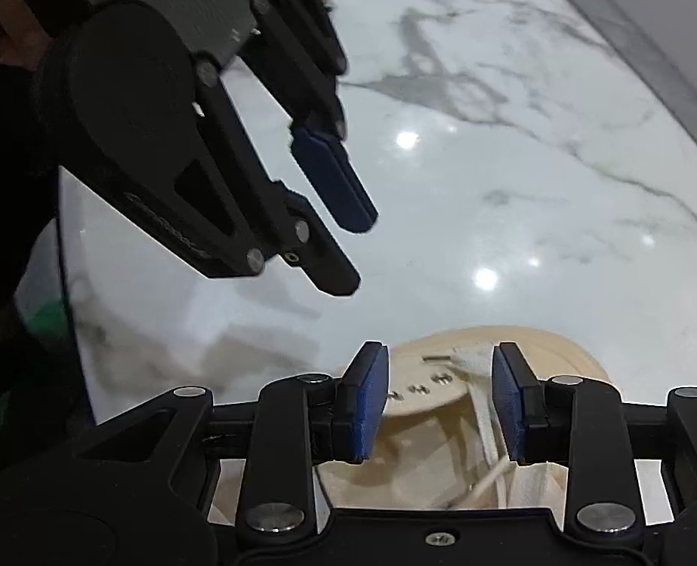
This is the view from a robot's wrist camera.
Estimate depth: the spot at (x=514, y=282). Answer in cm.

37.5 cm

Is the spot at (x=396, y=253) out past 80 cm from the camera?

nope

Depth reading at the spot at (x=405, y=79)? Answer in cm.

46.3 cm

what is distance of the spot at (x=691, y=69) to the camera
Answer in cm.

131.3 cm

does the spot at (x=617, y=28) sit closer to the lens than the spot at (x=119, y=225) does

nope

